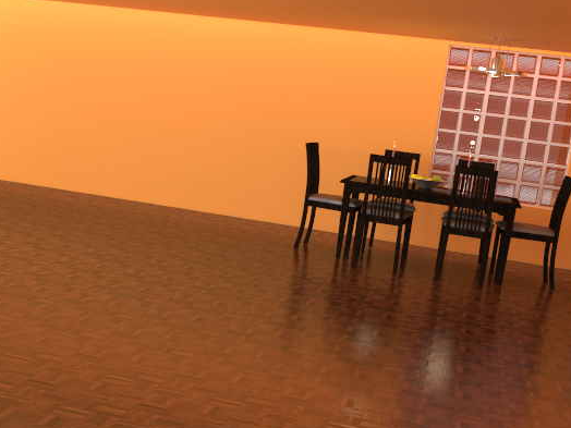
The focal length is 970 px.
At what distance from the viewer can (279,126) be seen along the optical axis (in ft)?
28.2

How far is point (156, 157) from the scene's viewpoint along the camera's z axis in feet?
28.9

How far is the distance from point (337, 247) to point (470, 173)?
1116mm

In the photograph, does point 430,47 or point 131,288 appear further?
point 430,47

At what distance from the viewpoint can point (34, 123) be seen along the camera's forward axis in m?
9.02

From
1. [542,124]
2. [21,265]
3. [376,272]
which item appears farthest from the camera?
[542,124]

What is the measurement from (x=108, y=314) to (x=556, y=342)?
2415mm

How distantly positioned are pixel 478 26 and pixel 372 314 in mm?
2196

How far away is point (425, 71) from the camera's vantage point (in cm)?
831

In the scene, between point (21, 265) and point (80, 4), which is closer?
point (21, 265)

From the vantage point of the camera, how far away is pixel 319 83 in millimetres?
8481

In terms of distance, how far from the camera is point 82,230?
681 centimetres

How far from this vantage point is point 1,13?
29.4 feet

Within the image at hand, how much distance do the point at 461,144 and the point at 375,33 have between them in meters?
1.22

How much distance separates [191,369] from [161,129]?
5224 mm

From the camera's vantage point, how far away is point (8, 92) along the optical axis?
9039 millimetres

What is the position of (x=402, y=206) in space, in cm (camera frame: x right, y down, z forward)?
(80, -5, 683)

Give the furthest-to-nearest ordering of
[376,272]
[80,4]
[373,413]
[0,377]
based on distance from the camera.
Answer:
[80,4]
[376,272]
[373,413]
[0,377]

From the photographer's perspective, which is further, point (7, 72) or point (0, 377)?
point (7, 72)

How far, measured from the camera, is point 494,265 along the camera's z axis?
7417mm

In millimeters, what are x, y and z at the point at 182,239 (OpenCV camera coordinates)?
(-755, 184, 7051)

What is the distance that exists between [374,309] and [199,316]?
1.19 metres

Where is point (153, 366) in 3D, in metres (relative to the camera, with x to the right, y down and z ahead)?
(-0.52, 0.60, 3.77)
